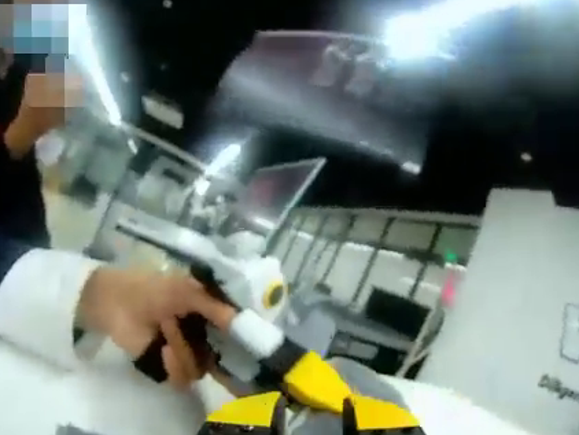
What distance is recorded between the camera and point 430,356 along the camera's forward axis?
7.189 feet

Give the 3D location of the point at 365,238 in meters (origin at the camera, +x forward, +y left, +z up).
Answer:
(4.662, -1.248, -0.324)

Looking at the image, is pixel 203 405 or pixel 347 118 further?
pixel 347 118

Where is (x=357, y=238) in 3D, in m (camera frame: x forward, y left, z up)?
(4.811, -1.144, -0.336)

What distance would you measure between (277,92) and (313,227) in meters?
5.213

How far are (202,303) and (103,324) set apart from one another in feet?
0.357

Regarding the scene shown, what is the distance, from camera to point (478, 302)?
2.114 m

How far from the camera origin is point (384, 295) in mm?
3395

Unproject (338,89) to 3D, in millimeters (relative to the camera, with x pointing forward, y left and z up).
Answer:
(611, -105, 293)

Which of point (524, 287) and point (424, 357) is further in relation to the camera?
point (424, 357)

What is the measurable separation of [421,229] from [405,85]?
12.209 ft

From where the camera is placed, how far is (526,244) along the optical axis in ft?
6.547

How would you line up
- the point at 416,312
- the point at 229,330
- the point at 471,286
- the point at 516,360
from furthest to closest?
the point at 416,312, the point at 471,286, the point at 516,360, the point at 229,330

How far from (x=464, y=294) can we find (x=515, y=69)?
2009mm

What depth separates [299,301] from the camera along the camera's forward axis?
2.362 m

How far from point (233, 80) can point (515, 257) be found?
2.628 metres

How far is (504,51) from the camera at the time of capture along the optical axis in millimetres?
1393

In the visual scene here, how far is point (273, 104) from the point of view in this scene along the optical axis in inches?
26.42

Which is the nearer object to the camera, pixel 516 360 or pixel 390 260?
pixel 516 360

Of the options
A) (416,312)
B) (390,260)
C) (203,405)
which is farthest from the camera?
(390,260)

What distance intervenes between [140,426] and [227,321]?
12.0 centimetres

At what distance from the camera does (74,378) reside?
0.555ft

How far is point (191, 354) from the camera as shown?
214mm
